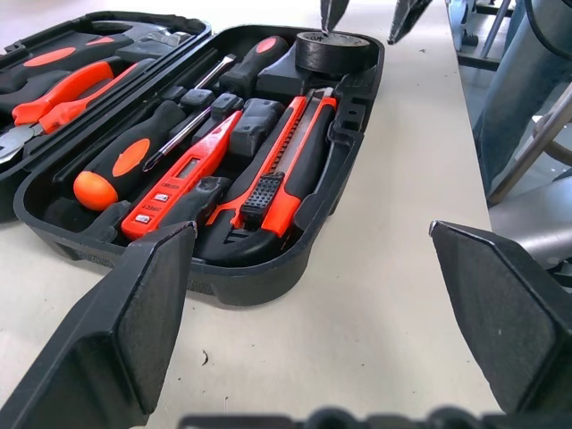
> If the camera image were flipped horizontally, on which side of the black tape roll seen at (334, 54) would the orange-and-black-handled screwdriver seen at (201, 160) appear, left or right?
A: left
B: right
B: right
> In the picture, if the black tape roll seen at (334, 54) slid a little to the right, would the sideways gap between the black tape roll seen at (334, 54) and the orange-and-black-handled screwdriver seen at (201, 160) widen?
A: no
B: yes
B: yes
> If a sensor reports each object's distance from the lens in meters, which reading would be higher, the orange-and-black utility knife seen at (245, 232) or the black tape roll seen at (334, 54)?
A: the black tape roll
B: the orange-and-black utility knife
A: the black tape roll
